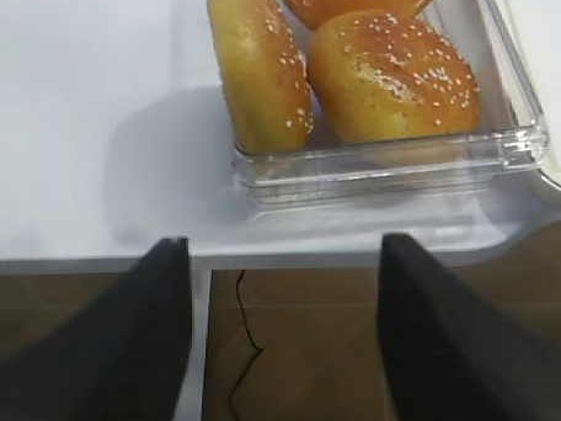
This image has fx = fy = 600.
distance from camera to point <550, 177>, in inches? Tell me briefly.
In this image, the depth of point <550, 177> is roughly 11.0 inches.
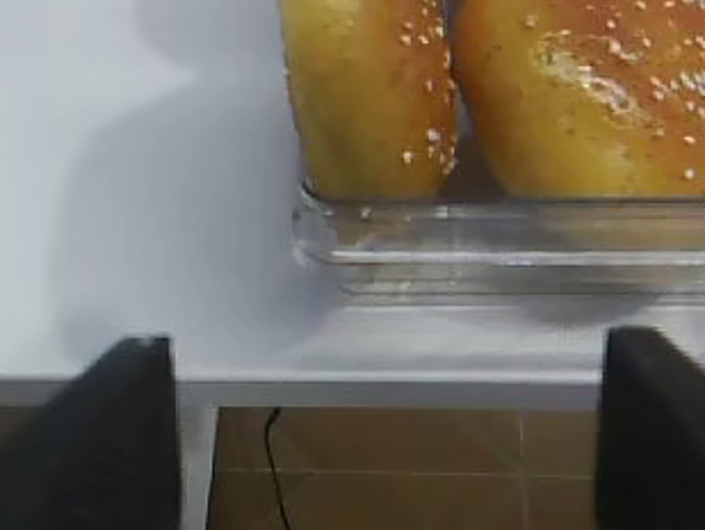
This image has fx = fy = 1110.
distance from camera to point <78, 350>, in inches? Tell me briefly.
In this image, the depth of point <78, 350> is roughly 11.5 inches.
